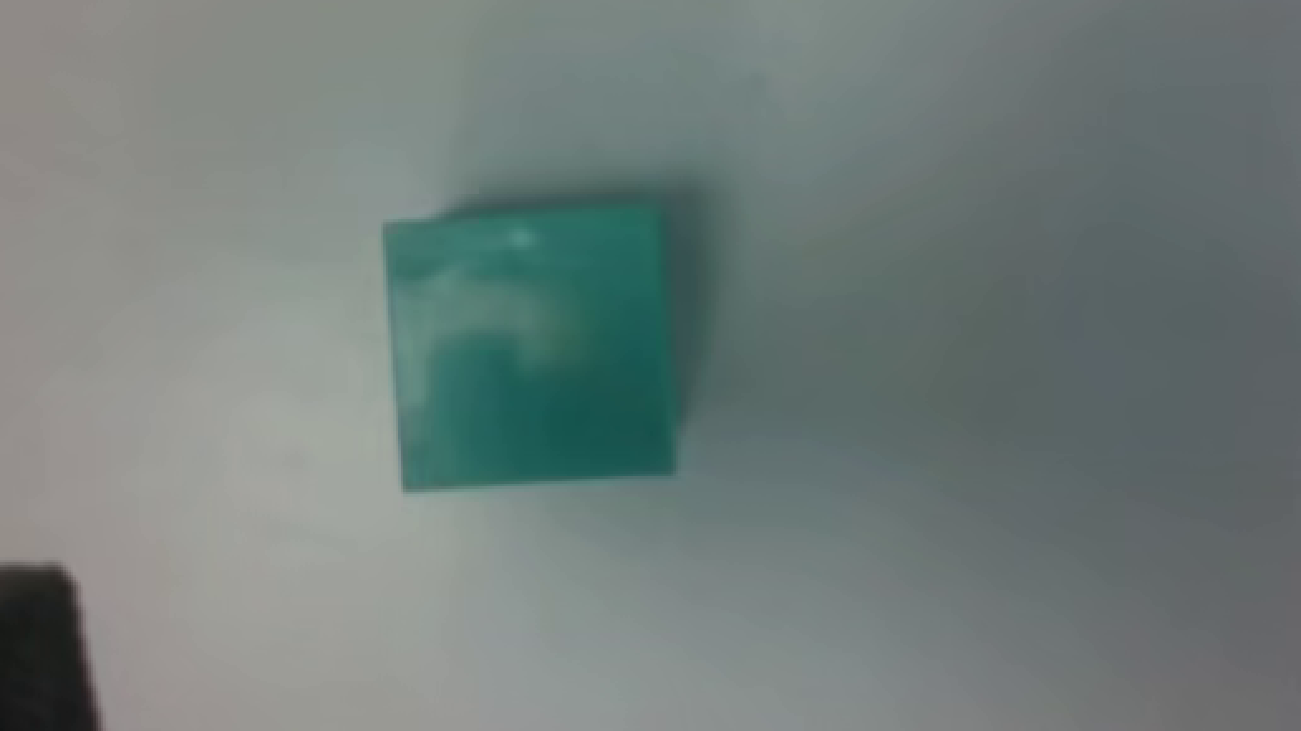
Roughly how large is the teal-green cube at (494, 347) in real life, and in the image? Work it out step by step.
True span ≈ 4.1 cm
Endpoints: (391, 357), (672, 332)
Span in pixels = √((672 − 391)² + (357 − 332)²) = 282 px
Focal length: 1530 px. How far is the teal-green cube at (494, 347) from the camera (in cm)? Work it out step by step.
Depth = focal length × true span ÷ span in pixels = 1530 × 4.1 ÷ 282 = 22.2 cm
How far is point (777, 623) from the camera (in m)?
0.262
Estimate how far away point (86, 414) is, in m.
0.265
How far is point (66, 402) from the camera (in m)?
0.265
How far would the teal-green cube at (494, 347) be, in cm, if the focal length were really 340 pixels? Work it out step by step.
Depth = focal length × true span ÷ span in pixels = 340 × 4.1 ÷ 282 = 4.9 cm
